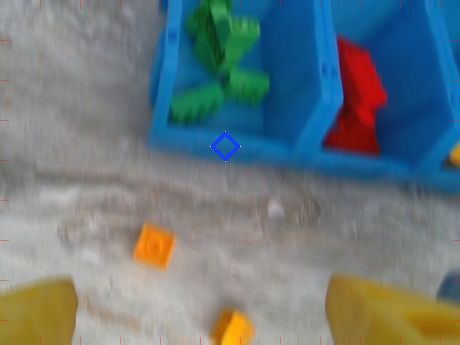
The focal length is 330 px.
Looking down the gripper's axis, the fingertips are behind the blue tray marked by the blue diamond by 23 centimeters.
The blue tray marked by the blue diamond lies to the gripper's right.
